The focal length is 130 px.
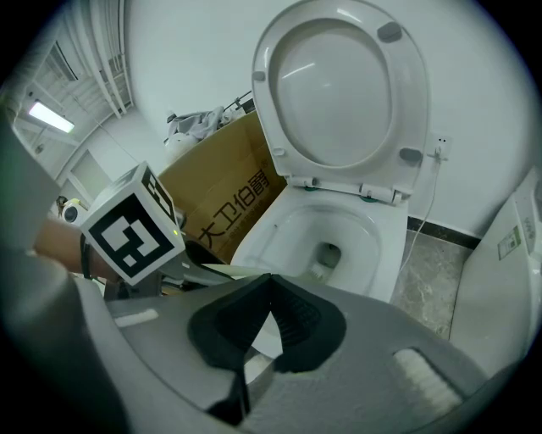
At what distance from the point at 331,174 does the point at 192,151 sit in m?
0.354

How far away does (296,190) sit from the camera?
15.57 inches

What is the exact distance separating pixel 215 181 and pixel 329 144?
1.037ft

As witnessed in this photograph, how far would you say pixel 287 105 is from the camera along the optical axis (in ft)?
0.780

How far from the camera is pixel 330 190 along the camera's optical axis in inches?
13.09

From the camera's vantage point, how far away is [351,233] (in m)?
0.325

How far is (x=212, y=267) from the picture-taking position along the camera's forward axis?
165mm

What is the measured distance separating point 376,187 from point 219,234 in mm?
453

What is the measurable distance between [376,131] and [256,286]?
0.936 feet

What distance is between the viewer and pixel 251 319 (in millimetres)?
79

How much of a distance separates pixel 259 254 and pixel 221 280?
8.49 inches

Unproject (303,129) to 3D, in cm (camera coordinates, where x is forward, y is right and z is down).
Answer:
(25.9, 7.4, -19.2)

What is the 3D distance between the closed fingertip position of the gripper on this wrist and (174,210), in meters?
0.114

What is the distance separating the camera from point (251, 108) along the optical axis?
0.467 metres

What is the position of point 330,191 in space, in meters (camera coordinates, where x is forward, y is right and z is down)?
(0.331, 0.162, -0.058)

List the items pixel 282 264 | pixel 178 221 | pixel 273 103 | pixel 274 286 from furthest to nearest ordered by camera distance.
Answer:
pixel 282 264 → pixel 273 103 → pixel 178 221 → pixel 274 286

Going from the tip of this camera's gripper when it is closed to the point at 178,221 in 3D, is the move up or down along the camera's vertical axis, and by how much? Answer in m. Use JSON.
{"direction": "up", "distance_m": 0.043}

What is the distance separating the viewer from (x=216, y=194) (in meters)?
0.369

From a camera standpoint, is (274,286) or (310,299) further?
(274,286)

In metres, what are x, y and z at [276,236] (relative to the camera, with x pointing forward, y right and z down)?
(0.398, 0.016, 0.072)

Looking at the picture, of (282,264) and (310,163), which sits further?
(282,264)

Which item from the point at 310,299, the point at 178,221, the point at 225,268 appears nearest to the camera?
the point at 310,299

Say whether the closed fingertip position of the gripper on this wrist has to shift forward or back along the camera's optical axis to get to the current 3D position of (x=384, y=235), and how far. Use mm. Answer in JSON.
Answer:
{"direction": "forward", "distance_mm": 97}

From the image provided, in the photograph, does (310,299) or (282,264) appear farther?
(282,264)

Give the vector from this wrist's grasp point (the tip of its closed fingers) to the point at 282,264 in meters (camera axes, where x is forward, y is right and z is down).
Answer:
(0.277, 0.041, 0.109)

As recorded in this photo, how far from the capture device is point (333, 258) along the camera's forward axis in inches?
17.56

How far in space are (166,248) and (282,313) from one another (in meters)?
0.104
